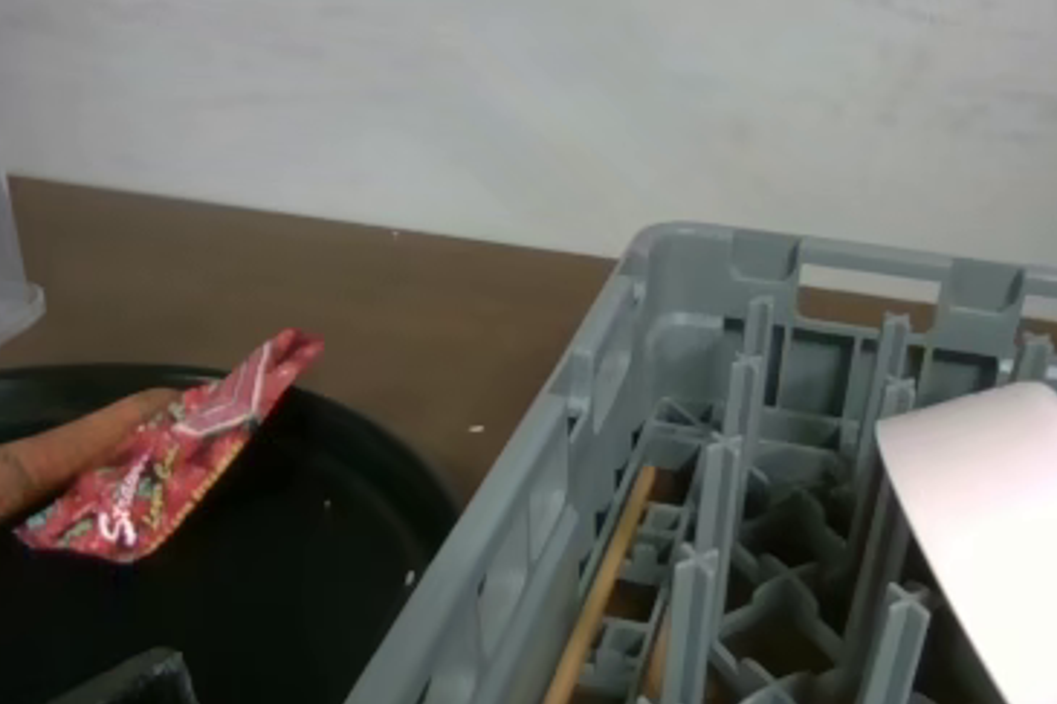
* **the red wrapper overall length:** 5.0 in
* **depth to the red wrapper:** 14.3 in
